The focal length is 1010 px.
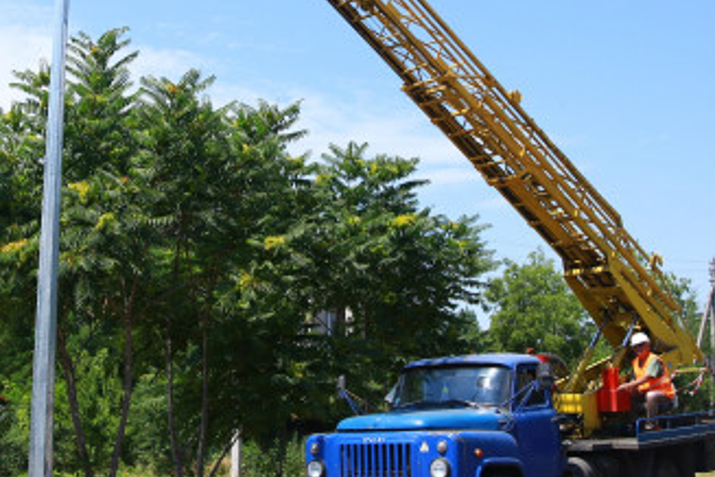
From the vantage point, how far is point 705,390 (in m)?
33.2

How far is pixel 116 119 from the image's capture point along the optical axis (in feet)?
46.1

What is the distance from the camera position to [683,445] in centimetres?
1541

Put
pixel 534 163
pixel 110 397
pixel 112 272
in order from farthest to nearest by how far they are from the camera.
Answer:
pixel 110 397 > pixel 534 163 > pixel 112 272

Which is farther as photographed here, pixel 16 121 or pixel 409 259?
pixel 409 259

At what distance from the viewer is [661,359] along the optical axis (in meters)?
15.7

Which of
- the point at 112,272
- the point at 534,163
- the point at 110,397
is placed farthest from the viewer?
the point at 110,397

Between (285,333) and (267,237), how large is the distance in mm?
1784

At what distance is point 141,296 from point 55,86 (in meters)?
4.42

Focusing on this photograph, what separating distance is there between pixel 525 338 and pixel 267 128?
23.5 metres

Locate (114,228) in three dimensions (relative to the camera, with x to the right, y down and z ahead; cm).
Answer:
(-289, -12, 1199)

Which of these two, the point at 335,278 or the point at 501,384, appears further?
the point at 335,278

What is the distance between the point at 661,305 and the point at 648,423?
3.11 m

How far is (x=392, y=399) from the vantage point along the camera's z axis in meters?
13.4

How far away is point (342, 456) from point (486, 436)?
5.62ft

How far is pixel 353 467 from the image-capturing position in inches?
470

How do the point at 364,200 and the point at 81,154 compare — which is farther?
the point at 364,200

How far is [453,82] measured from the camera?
47.3ft

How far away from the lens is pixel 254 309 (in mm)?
14702

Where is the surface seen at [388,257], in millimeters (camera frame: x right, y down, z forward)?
(499, 290, 16829)

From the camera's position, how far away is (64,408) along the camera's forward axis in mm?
23969

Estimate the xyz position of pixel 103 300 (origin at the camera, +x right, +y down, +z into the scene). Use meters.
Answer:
(-3.39, 0.82, 13.57)

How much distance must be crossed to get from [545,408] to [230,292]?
4.48 meters
